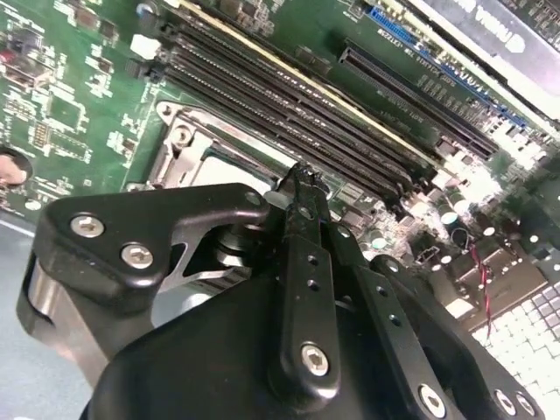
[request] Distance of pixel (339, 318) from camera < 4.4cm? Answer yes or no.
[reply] no
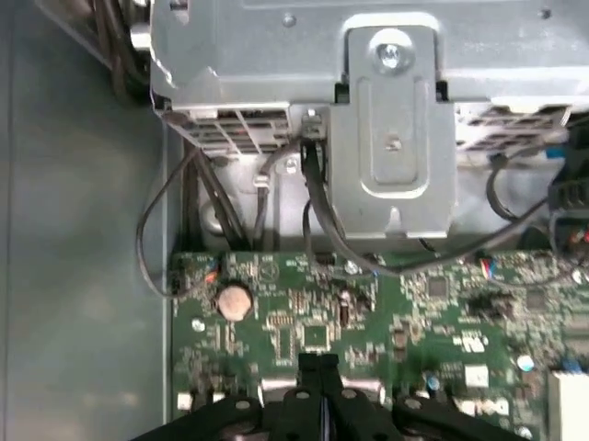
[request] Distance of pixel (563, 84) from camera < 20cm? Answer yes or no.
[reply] yes
